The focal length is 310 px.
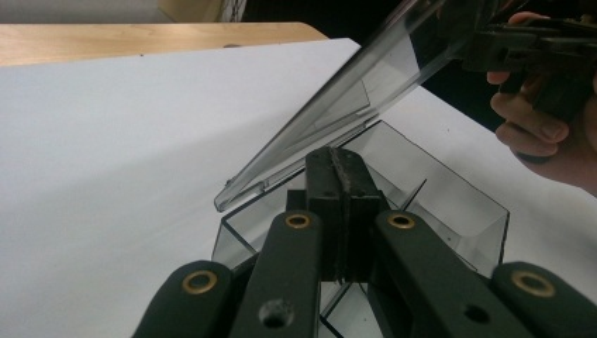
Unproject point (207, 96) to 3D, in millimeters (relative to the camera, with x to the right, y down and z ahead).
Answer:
(-83, -66, 279)

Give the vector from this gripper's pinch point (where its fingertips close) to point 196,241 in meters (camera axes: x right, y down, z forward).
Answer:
(-0.068, 0.039, 0.062)

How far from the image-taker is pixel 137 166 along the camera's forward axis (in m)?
0.195

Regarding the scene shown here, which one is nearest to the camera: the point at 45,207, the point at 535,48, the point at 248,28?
the point at 45,207

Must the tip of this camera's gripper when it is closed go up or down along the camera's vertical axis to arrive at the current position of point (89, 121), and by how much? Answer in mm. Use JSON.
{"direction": "up", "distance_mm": 34}

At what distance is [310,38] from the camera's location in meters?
0.553

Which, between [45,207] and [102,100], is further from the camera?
[102,100]

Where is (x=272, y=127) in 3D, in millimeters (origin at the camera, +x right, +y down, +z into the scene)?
(-24, -38, 279)

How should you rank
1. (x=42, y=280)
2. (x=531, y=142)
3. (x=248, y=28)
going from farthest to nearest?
(x=248, y=28), (x=531, y=142), (x=42, y=280)

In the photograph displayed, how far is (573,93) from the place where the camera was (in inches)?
8.84

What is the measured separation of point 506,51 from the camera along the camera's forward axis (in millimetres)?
204

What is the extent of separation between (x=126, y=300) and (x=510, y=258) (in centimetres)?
29.6

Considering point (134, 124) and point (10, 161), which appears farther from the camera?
point (134, 124)

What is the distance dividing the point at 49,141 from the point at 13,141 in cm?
1.6

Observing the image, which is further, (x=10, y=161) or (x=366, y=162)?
(x=366, y=162)

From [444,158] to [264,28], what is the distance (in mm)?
346

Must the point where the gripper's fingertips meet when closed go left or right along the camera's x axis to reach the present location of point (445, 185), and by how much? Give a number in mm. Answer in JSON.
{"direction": "right", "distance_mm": 111}

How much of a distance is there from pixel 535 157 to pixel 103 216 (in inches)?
13.13

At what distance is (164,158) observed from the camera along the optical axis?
8.21 inches

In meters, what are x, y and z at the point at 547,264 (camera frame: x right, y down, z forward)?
(0.230, 0.088, 0.281)

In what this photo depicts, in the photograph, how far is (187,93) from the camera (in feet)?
0.885

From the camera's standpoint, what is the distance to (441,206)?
256 mm

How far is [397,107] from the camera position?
423 mm

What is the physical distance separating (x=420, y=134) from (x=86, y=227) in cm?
35.7

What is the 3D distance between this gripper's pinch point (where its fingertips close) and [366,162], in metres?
0.180

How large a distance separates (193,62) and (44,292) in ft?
0.791

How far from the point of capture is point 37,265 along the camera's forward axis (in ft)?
0.450
